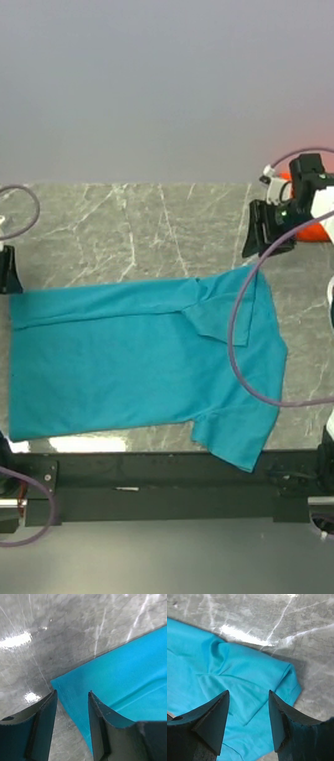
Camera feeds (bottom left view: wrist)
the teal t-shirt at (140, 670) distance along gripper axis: 6.1 centimeters
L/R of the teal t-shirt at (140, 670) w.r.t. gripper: right
